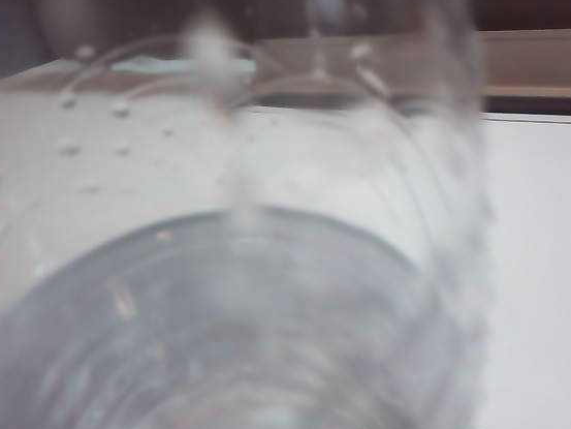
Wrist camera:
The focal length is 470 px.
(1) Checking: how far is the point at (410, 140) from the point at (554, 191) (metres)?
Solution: 0.135
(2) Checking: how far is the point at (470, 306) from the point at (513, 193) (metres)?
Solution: 0.122
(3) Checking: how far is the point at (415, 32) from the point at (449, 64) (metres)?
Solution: 0.053
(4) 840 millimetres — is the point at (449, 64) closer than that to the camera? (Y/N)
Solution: Y
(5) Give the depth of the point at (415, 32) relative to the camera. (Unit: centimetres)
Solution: 53.2
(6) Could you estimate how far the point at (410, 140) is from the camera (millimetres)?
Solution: 423
